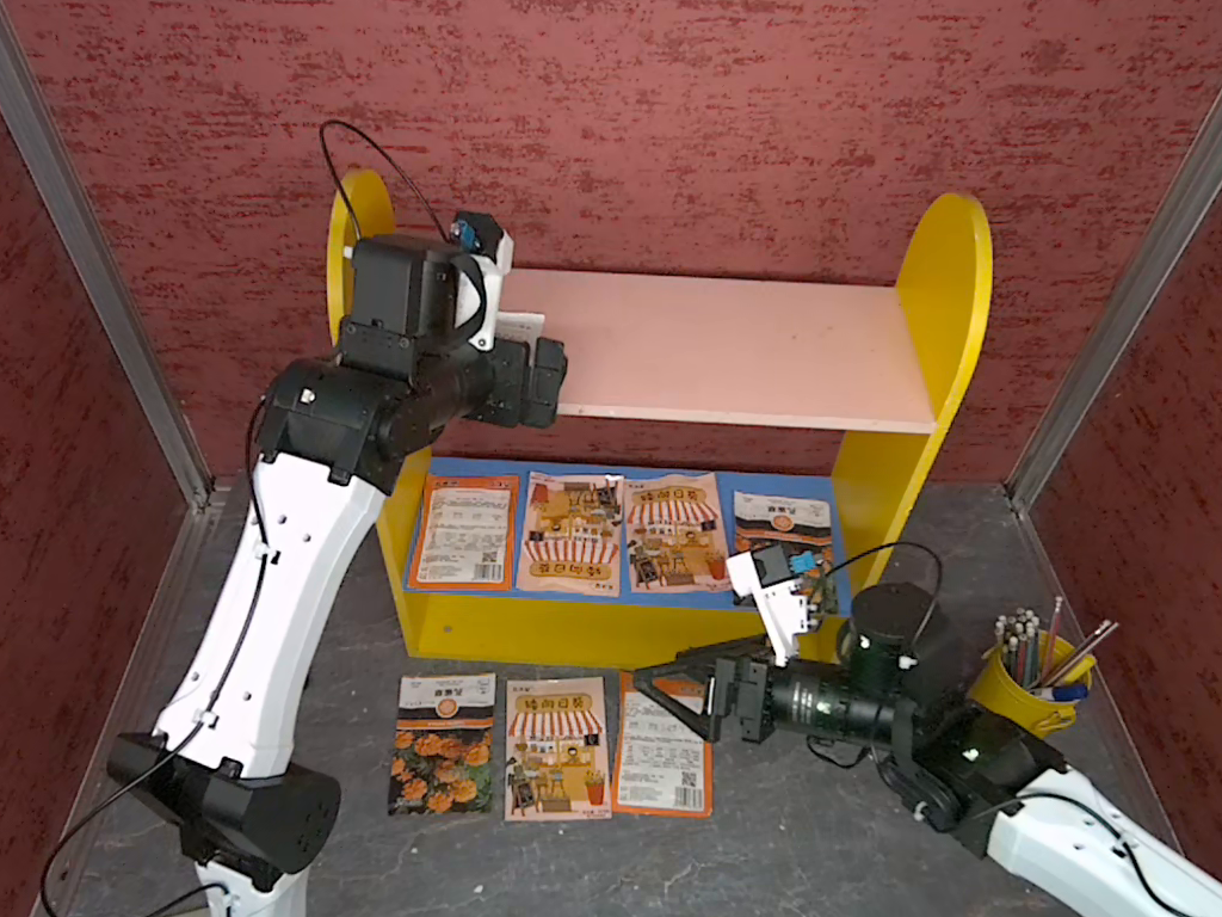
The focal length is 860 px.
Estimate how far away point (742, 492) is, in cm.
103.2
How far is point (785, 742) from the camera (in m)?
0.984
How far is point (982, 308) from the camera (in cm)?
65.8
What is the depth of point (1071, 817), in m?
0.512
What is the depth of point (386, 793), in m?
0.938
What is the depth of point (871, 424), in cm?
72.7
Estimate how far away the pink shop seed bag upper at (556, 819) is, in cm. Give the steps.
Real size ≈ 11.5 cm
Endpoints: (503, 820), (610, 818)
Size in pixels = √((610 − 503)² + (820 − 818)²) = 107 px
Distance from the camera = focal length × real size ÷ size in pixels = 860 × 11.5 ÷ 107 = 92.4 cm
